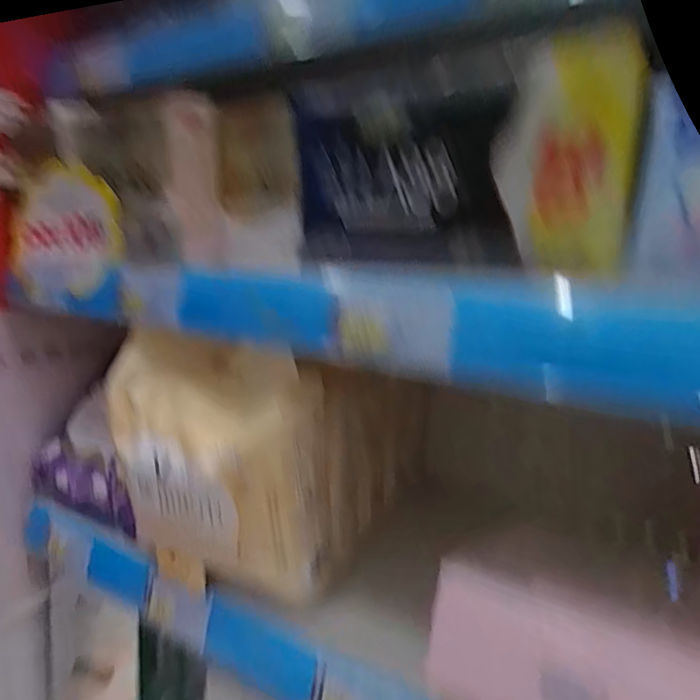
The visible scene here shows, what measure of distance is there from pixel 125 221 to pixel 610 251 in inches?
11.93

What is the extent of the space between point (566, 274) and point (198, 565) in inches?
11.71

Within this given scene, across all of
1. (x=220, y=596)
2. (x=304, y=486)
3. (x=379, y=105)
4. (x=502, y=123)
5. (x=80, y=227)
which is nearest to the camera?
(x=502, y=123)

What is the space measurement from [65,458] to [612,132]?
18.60 inches

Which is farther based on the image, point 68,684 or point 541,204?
point 68,684

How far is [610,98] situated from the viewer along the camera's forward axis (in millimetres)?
195

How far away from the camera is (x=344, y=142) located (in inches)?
9.75

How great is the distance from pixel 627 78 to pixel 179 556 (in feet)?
1.21

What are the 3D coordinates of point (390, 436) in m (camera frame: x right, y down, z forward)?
(0.039, 0.084, 0.478)

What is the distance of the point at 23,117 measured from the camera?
0.43m

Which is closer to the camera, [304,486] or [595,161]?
[595,161]

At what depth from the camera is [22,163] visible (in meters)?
0.43

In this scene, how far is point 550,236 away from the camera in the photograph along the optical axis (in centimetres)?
20.9

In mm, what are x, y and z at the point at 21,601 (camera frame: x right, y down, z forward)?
(-334, 255, 506)

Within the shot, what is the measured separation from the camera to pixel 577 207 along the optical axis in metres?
0.20

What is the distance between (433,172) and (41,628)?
583mm

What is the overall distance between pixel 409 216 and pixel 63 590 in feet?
1.61

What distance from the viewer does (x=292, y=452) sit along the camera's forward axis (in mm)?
292

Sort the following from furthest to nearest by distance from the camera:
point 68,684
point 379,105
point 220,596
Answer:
point 68,684
point 220,596
point 379,105

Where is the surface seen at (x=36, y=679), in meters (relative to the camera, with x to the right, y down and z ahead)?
(-0.335, 0.351, 0.531)

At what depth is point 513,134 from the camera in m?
0.21

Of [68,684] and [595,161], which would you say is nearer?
[595,161]

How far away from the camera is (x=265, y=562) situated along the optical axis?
32.0 cm
